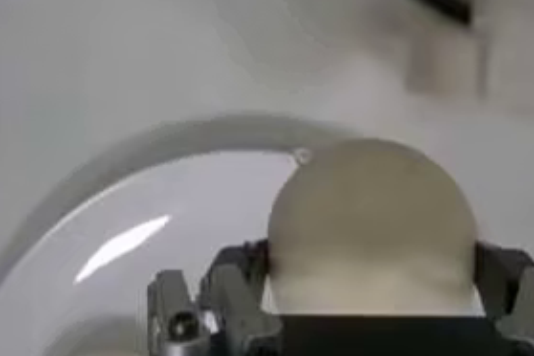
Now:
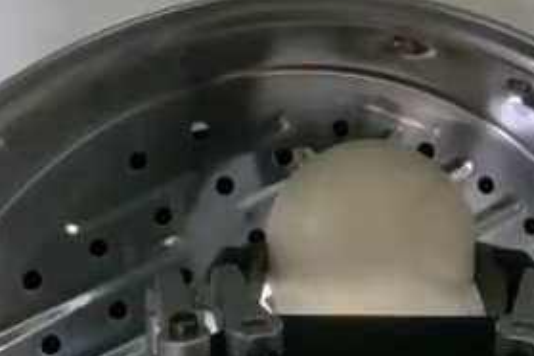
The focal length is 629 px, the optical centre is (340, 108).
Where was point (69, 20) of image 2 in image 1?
out of view
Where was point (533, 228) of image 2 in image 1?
out of view
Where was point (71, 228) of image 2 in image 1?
out of view
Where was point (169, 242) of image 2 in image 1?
out of view
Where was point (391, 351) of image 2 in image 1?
on the gripper
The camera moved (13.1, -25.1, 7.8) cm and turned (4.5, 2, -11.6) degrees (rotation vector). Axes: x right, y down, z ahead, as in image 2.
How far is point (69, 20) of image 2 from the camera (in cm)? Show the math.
Match in image 1: out of view, so can't triangulate
Estimated depth ~ 38.8 cm
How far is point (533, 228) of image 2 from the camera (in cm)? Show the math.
Match in image 1: out of view, so can't triangulate
Estimated depth ~ 24.8 cm
